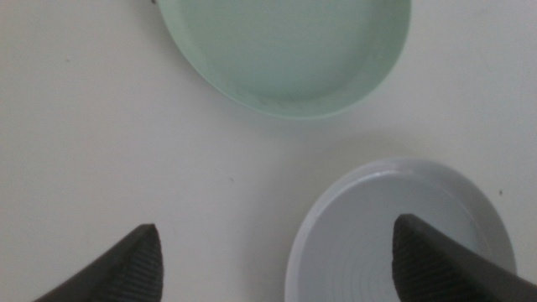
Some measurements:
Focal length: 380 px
Prompt: Which direction along each gripper axis, and how far, to get the fingertips on the mint green bowl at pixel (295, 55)?
1: right by 18 mm / up by 36 mm / forward by 202 mm 2: right by 18 mm / down by 36 mm / forward by 202 mm
Response: 1

